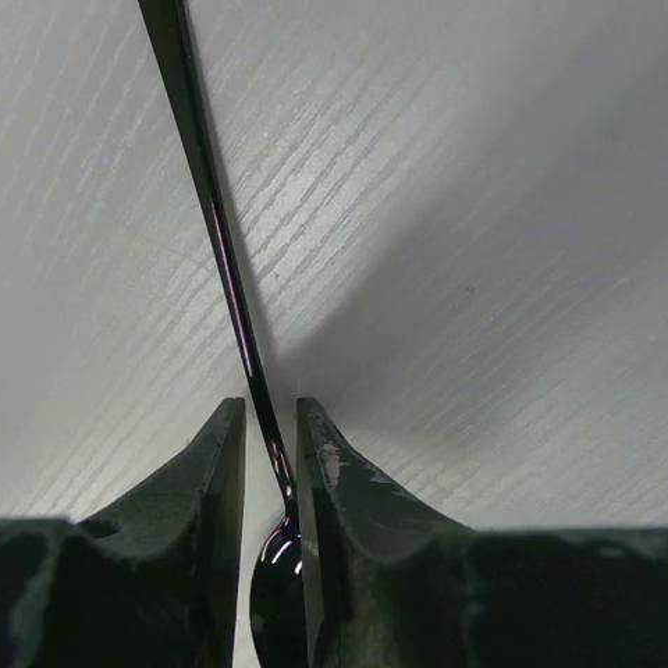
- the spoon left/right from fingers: Right: 0.2 cm.
